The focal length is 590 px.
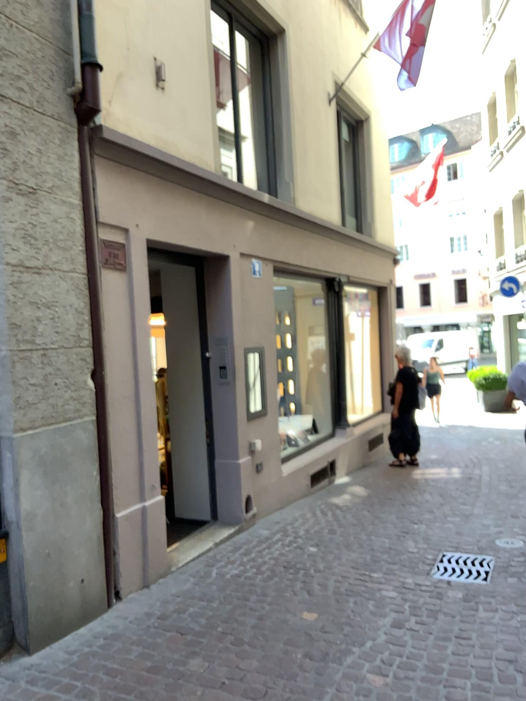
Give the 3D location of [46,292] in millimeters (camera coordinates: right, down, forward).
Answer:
(-1142, -291, 3105)

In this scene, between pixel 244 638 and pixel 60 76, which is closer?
pixel 244 638

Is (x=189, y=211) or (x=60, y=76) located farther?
(x=189, y=211)

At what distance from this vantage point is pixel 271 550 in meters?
4.52

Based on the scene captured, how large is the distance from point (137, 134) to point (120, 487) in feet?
7.66

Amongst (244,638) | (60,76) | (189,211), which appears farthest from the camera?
(189,211)

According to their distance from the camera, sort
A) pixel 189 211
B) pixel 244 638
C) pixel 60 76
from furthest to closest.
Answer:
pixel 189 211 → pixel 60 76 → pixel 244 638

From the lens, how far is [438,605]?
3.48 meters

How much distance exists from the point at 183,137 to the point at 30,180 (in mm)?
1735

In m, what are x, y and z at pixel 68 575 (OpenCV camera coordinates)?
(-1.06, 1.23, 3.20)

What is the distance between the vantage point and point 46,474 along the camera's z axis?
10.1ft

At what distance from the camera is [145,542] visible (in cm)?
387

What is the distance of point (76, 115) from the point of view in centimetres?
338

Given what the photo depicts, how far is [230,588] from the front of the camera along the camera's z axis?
3756 mm

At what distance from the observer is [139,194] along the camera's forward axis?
3.95 meters

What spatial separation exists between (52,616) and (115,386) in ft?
4.28

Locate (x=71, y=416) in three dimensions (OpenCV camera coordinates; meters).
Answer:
(-1.06, 0.37, 3.26)

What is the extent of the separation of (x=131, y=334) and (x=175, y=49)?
2.25 metres

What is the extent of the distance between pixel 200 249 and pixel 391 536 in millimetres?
2797

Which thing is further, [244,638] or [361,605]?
[361,605]

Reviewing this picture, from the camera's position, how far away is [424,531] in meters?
4.98

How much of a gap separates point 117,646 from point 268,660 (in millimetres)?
775

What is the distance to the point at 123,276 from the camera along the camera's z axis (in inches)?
147
